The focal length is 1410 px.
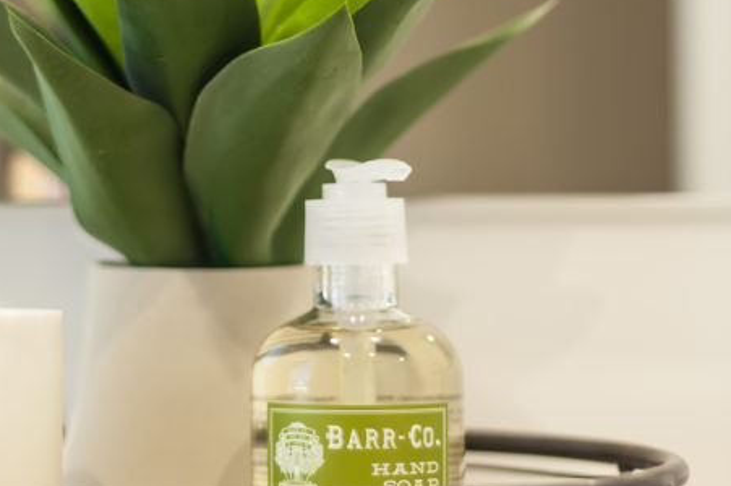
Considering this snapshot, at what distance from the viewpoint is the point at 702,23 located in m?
0.79

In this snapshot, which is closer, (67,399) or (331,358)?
(331,358)

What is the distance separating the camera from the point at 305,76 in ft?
1.74

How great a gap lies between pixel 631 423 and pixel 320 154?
0.90ft

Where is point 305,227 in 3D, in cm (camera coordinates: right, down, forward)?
(-3, -1, 59)

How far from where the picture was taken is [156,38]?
1.79ft

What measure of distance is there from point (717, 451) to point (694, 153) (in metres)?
0.16

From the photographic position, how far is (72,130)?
0.56 meters

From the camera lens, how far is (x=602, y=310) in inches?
30.2

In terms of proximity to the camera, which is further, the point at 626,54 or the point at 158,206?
the point at 626,54

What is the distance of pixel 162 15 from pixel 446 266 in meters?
0.27

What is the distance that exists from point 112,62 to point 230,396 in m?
0.15

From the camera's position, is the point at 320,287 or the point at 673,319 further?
the point at 673,319

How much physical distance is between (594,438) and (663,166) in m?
0.15

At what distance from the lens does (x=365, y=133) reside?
671mm

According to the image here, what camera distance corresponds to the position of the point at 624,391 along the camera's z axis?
768 millimetres

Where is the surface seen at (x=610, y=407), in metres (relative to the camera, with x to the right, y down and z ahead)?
(0.13, 0.09, 0.77)

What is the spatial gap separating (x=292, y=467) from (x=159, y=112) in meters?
0.15

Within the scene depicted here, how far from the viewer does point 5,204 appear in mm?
725

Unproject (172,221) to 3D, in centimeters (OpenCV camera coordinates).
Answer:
(-8, -1, 60)

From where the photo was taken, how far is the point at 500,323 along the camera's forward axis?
0.76 m
